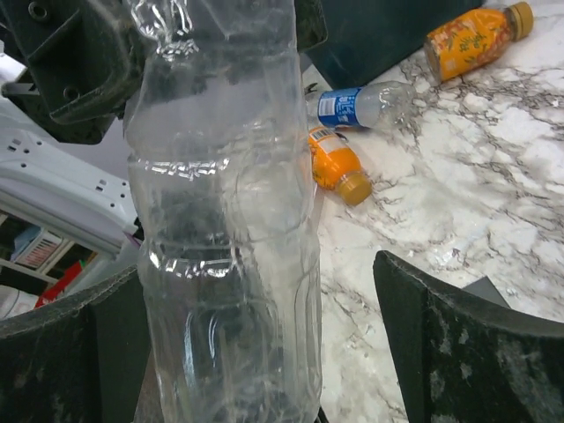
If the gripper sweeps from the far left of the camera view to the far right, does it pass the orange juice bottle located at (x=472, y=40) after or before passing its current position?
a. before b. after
b
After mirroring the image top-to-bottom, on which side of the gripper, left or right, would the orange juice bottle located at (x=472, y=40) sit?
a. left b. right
b
